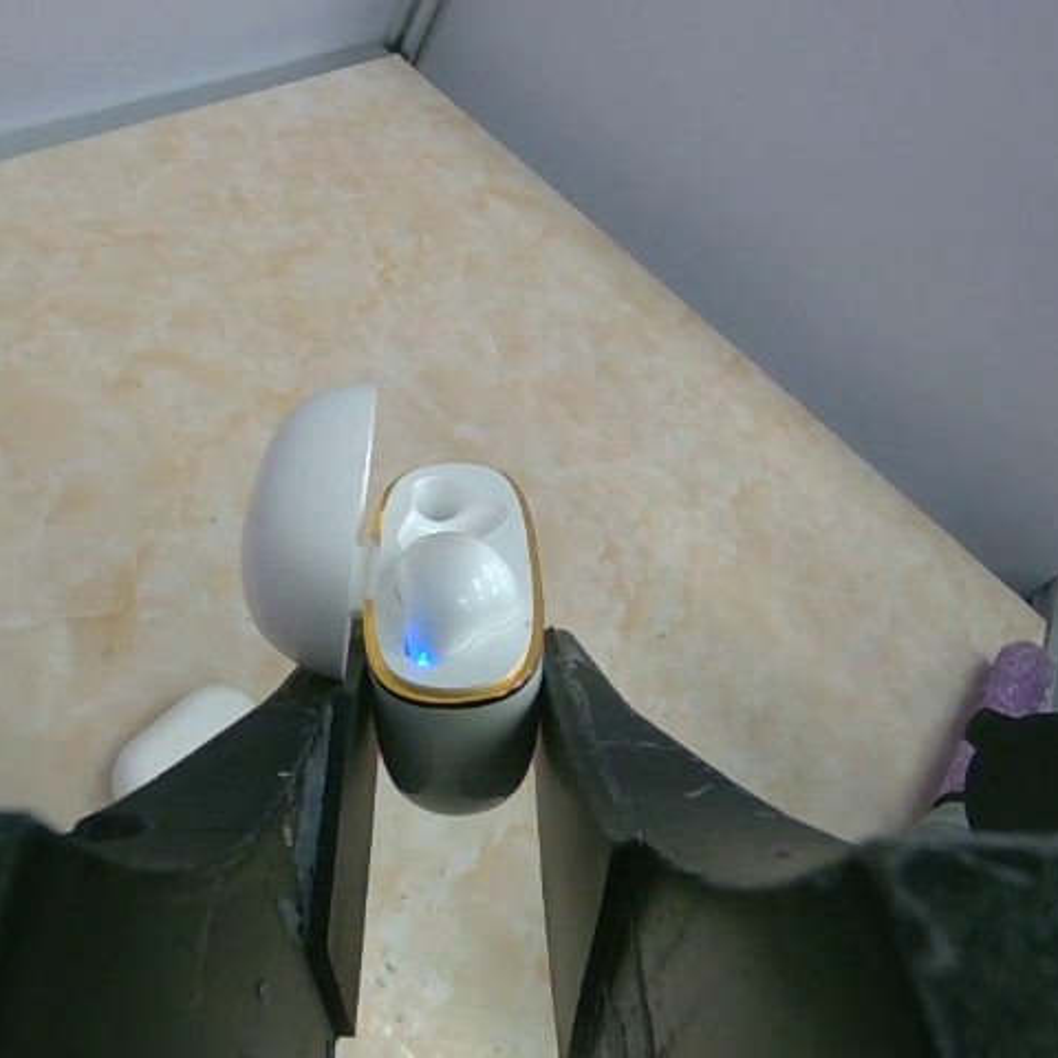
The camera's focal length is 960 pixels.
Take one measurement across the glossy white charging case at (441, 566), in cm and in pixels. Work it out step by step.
Physical size ≈ 3.6 cm
Opposite edges: (323, 671), (521, 496)
Size in the image = sqrt((521 - 323)^2 + (671 - 496)^2) = 264 px
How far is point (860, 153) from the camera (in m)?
0.712
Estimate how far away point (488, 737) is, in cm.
11.6
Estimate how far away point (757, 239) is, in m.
0.786
